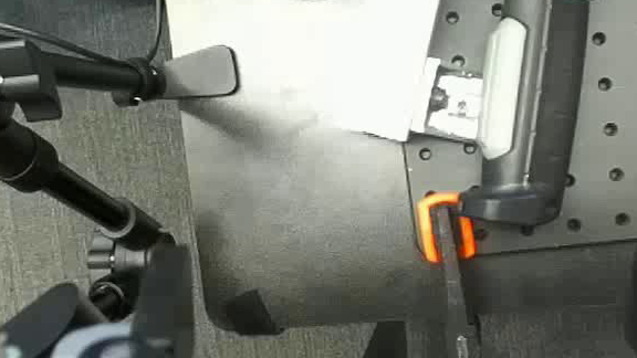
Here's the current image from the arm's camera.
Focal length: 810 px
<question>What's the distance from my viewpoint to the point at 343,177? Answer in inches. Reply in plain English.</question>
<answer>That's 20.0 inches.</answer>
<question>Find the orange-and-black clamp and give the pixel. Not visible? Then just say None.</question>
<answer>455,278</answer>
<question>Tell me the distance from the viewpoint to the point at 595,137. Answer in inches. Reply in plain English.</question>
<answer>The depth is 18.6 inches.</answer>
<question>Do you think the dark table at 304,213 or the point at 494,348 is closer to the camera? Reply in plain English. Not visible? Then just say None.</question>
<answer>The dark table at 304,213, I think.</answer>
